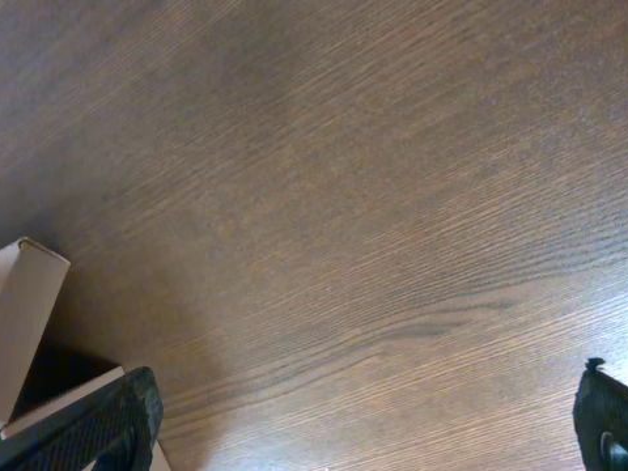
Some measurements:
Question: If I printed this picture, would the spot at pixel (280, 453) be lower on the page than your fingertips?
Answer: Yes.

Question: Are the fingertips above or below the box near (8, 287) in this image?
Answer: Below.

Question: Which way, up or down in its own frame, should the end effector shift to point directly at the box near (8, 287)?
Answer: Down.

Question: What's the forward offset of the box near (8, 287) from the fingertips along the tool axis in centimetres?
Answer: About 19.1 cm.

